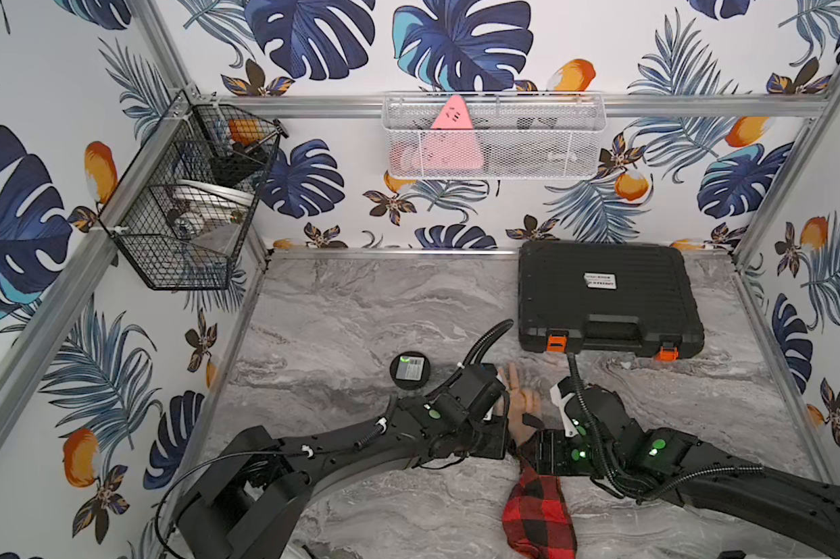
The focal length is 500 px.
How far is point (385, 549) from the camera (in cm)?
82.1
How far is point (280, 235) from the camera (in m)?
1.249
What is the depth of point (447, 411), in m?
0.684
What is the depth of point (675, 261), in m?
1.135
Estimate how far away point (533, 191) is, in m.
1.144
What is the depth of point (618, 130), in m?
1.015
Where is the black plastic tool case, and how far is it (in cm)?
(625, 298), 106.5 cm
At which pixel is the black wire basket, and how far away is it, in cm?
(178, 218), 85.2 cm
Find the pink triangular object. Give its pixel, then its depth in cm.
(453, 135), 94.1 cm
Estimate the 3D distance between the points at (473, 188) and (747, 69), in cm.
57.3
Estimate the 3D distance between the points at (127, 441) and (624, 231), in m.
1.096
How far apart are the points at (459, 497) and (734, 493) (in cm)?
47.4
